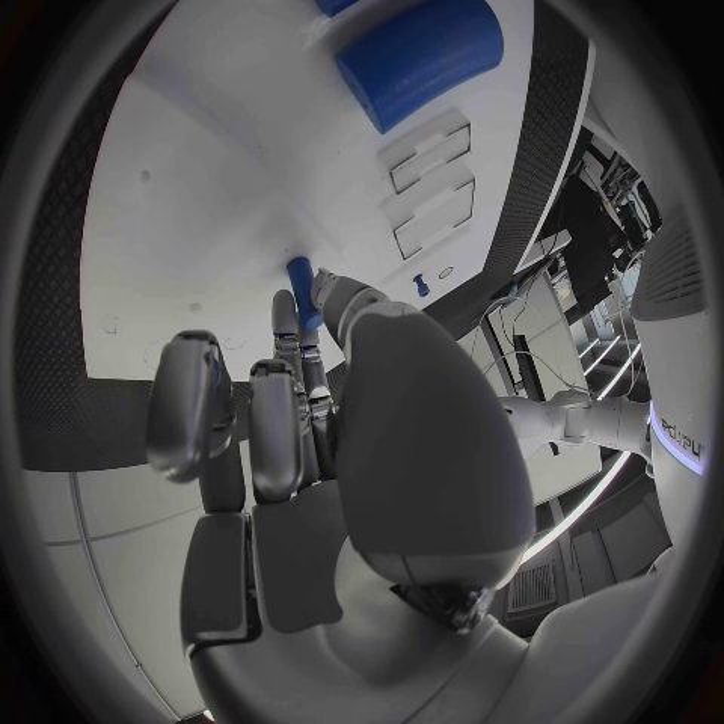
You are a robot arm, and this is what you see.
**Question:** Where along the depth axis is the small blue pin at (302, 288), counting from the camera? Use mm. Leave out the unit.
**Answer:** 133

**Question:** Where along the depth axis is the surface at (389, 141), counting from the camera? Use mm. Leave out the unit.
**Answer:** 88

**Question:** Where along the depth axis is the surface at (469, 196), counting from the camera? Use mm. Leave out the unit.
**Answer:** 127

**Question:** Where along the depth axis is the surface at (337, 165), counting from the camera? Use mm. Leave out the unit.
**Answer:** 93

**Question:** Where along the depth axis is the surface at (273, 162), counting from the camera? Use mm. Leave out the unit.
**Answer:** 78

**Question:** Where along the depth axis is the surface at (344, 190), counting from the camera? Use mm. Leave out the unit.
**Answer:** 109

